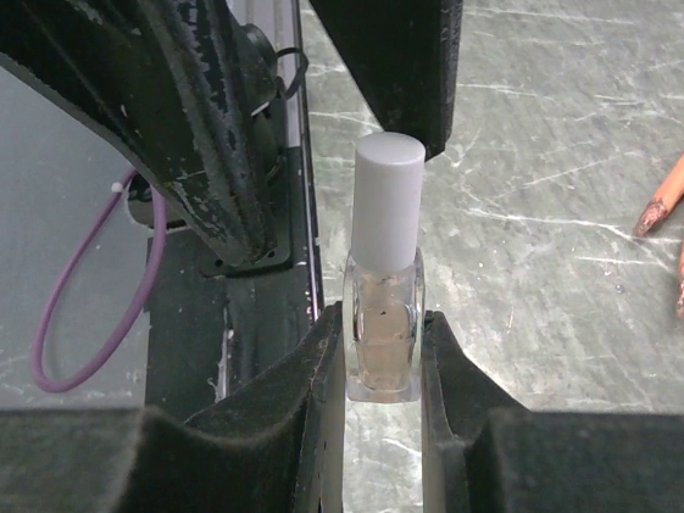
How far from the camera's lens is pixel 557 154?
1.349 ft

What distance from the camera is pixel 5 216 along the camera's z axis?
1.592 feet

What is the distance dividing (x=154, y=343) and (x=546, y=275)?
0.285 m

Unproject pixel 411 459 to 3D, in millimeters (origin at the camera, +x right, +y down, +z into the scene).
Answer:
(4, 12, 31)

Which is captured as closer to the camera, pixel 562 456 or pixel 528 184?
pixel 562 456

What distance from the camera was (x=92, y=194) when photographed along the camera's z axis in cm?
47.8

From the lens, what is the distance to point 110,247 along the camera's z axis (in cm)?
44.7

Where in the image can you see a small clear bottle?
(385,330)

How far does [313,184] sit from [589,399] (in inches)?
10.40

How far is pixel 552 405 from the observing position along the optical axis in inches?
12.72

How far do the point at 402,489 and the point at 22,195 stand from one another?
0.543 m

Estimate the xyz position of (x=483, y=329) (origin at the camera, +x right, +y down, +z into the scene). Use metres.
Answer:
(0.098, 0.050, 0.356)

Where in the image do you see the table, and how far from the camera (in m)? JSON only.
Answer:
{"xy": [566, 111], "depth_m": 0.429}

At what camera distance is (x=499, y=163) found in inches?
16.42

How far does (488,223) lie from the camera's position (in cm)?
39.4

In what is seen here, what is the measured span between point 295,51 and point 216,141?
45.8 centimetres

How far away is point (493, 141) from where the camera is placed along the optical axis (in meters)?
0.429

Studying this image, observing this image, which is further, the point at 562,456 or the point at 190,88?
the point at 190,88

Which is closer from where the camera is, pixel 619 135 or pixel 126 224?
pixel 619 135
